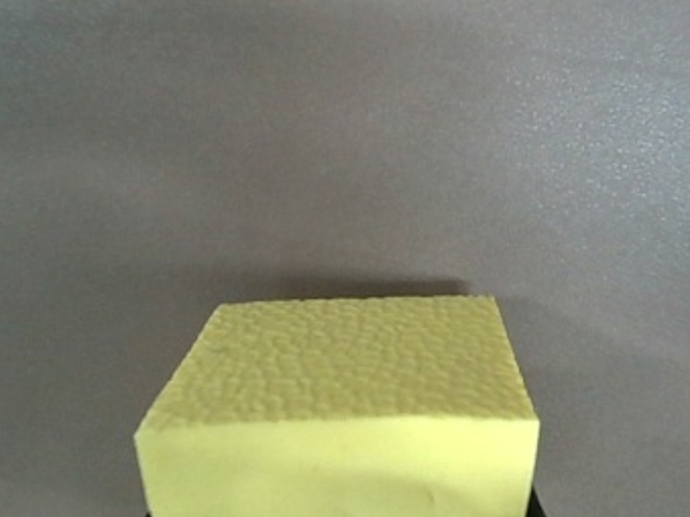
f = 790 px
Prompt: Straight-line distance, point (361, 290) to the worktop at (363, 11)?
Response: 6.4 centimeters.

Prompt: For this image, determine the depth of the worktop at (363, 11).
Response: 17.1 centimeters.

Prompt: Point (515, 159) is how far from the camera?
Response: 17.7 centimeters.

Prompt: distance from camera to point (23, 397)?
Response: 19.5 centimeters.

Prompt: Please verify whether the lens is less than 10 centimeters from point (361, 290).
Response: Nope.

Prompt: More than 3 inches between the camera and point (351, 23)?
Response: Yep.

